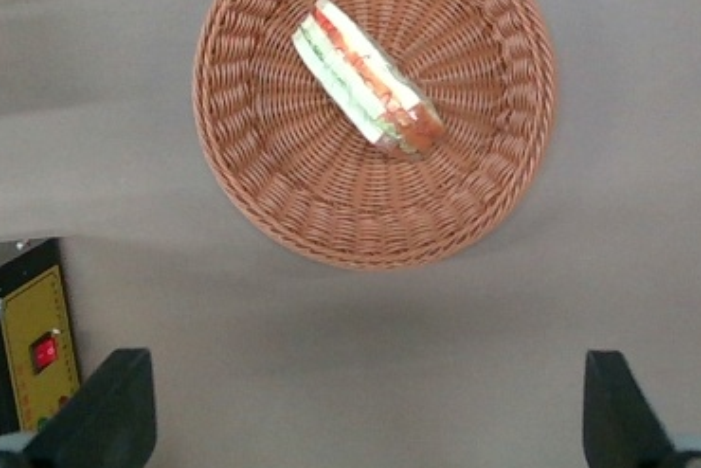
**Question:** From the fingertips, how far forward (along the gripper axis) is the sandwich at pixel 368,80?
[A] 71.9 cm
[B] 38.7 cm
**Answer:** [B]

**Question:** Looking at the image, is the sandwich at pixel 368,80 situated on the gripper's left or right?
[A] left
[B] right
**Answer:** [A]

